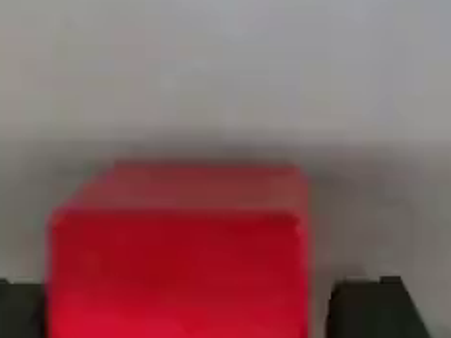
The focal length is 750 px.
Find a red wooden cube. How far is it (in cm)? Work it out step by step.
Position in the image: (175, 257)
Edge pixels: (49, 312), (306, 312)
Size in pixels = 306 - 49 = 257 px
Actual size ≈ 4.5 cm
Distance from the camera = focal length * actual size / size in pixels = 750 * 4.5 / 257 = 13.1 cm
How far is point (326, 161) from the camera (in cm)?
18.5
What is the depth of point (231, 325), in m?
0.131
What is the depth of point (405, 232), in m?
0.185
